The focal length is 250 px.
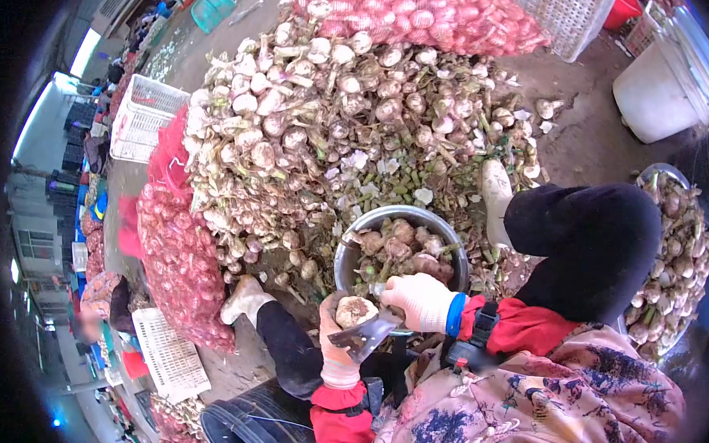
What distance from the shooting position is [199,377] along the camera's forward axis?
98.1 cm

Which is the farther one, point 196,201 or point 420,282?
point 196,201

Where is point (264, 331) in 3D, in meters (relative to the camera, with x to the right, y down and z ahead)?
(-0.278, 0.324, 0.657)

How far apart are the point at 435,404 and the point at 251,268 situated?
2.710 ft

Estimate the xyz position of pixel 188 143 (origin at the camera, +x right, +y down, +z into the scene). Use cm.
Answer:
(-43.2, -19.8, 51.2)

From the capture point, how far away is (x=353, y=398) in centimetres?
29.6

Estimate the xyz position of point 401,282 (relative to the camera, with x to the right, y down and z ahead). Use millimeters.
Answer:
(73, 97, 377)

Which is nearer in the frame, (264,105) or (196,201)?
(264,105)

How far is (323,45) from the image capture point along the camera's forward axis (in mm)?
442

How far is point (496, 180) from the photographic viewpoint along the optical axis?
54.9 centimetres

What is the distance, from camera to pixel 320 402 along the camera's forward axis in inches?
11.48

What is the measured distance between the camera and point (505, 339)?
244mm

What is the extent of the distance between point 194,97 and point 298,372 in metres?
0.667

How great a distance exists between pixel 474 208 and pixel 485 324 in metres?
0.421

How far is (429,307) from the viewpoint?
0.320 meters

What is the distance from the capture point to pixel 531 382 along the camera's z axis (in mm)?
164

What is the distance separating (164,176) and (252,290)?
503 millimetres

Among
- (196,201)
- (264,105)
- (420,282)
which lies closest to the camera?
(420,282)

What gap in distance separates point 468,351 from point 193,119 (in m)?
0.615

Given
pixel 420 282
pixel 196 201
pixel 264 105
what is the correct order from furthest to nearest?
pixel 196 201 → pixel 264 105 → pixel 420 282

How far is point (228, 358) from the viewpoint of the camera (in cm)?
97.5

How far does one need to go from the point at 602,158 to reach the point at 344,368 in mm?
970
